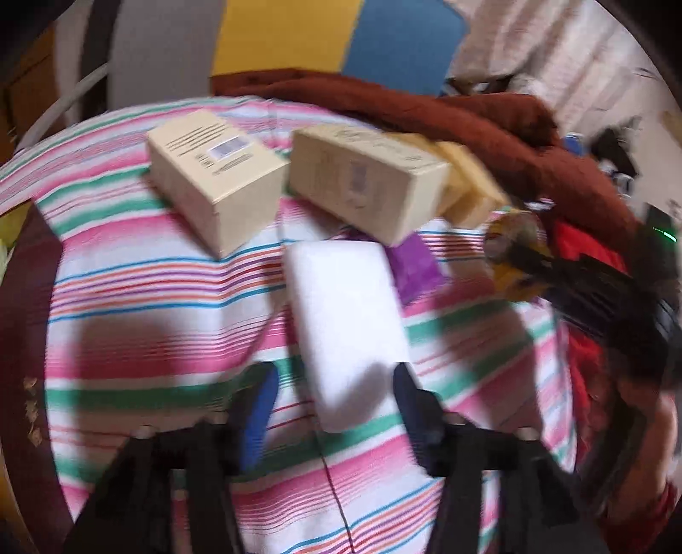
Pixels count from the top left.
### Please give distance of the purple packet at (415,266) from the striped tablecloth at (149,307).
As the crow flies, the purple packet at (415,266) to the striped tablecloth at (149,307) is 6.5 inches.

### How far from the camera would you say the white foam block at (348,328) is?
From the lens, the white foam block at (348,328) is about 4.9 inches away.

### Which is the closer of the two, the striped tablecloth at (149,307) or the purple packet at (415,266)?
Between the striped tablecloth at (149,307) and the purple packet at (415,266), the one more in the foreground is the striped tablecloth.

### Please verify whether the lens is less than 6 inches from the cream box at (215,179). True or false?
true

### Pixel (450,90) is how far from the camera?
The range from the camera to pixel (450,90) is 25.9 inches.

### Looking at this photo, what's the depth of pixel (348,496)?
The depth at pixel (348,496) is 4.3 inches.

